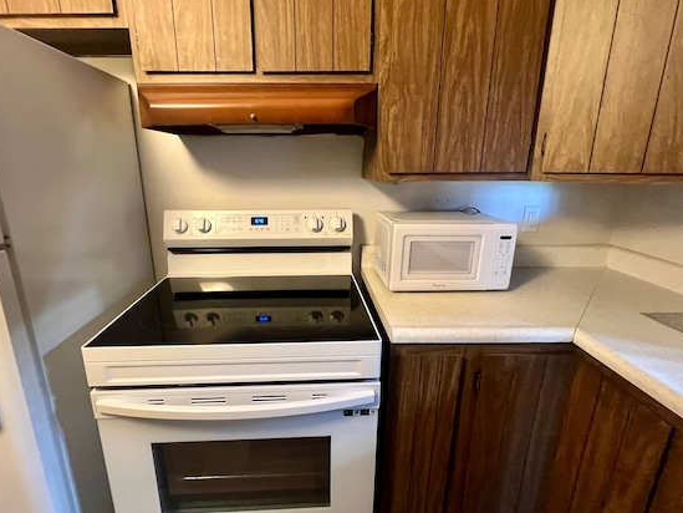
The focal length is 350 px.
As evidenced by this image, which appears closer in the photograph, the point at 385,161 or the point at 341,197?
the point at 385,161

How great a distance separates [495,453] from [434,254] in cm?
67

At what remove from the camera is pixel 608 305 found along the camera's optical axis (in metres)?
1.26

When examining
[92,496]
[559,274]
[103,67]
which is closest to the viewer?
[92,496]

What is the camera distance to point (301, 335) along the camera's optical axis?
3.30 feet

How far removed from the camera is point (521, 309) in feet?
3.95

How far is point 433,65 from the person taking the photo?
1.12 metres

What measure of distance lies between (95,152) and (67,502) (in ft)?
3.46

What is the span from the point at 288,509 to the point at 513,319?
3.04 feet

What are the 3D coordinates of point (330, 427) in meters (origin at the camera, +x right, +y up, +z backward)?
(-0.04, -0.50, -1.03)

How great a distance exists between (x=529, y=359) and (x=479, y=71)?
2.97ft

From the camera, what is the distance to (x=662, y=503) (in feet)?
2.82

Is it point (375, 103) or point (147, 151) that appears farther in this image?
point (147, 151)

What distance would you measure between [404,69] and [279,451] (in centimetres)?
128

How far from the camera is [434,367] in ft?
3.53

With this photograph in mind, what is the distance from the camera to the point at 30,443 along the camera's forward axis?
840 millimetres

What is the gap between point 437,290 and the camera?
4.33 feet

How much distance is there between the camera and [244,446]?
3.57 ft

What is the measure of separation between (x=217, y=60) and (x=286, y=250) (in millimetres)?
748

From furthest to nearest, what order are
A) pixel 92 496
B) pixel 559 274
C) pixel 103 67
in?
pixel 559 274 > pixel 103 67 > pixel 92 496

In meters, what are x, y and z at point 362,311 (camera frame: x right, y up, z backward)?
(0.07, -0.18, -1.18)

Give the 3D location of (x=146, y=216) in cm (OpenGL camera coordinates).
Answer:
(-87, 18, -150)
